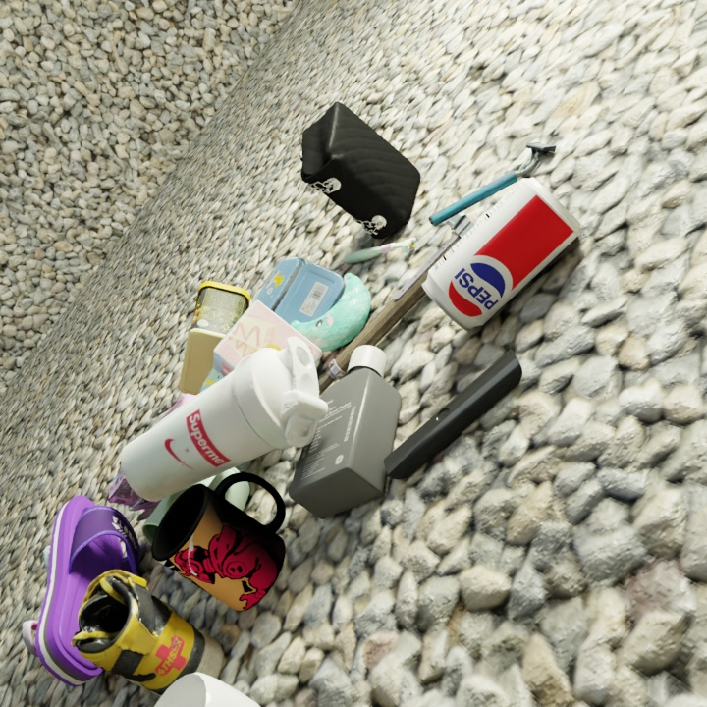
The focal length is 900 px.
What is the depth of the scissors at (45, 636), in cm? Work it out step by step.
Edge pixels: (48, 546), (76, 686)
Real size parallel to the image plane ≈ 16.7 cm
Size in pixels = √((76 − 48)² + (686 − 546)²) = 143 px
Depth = focal length × real size / size in pixels = 900 × 16.7 / 143 = 105.1 cm
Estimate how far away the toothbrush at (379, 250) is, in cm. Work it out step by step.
Edge pixels: (342, 260), (415, 243)
Real size parallel to the image plane ≈ 9.2 cm
Size in pixels = √((415 − 342)² + (260 − 243)²) = 75 px
Depth = focal length × real size / size in pixels = 900 × 9.2 / 75 = 110.4 cm
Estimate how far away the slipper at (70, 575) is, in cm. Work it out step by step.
Edge pixels: (103, 505), (72, 684)
Real size parallel to the image plane ≈ 21.3 cm
Size in pixels = √((103 − 72)² + (684 − 505)²) = 182 px
Depth = focal length × real size / size in pixels = 900 × 21.3 / 182 = 105.3 cm
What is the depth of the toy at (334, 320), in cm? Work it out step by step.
Edge pixels: (311, 341), (368, 289)
Real size parallel to the image plane ≈ 8.9 cm
Size in pixels = √((368 − 311)² + (341 − 289)²) = 77 px
Depth = focal length × real size / size in pixels = 900 × 8.9 / 77 = 104.0 cm
